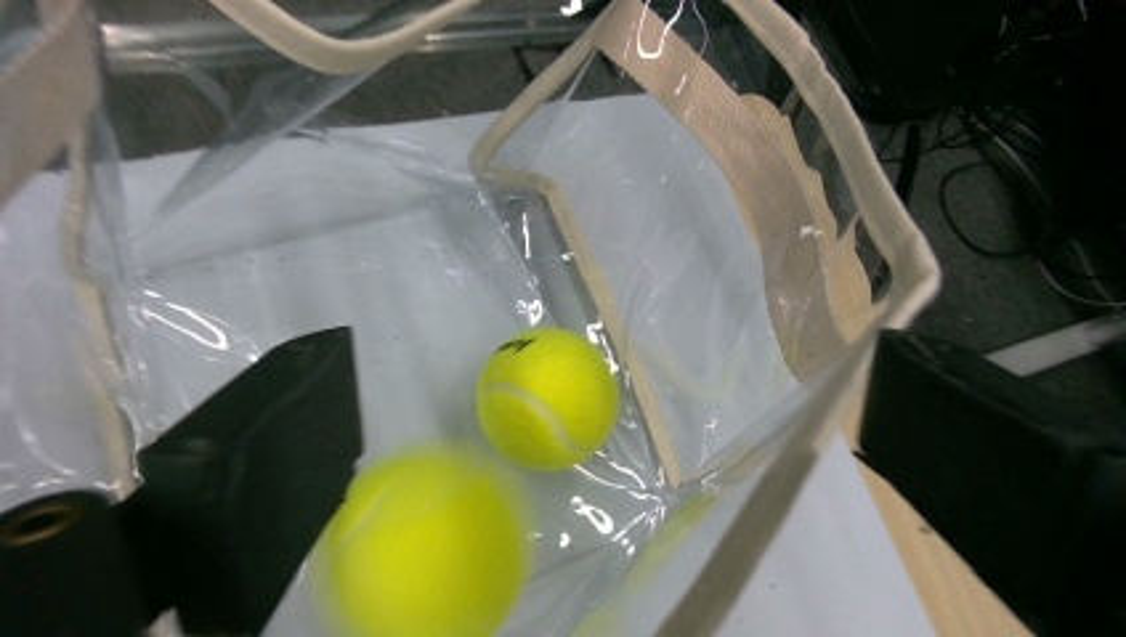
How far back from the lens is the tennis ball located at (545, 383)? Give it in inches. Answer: Roughly 9.9 inches
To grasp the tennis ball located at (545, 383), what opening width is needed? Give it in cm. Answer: Roughly 6.5 centimetres
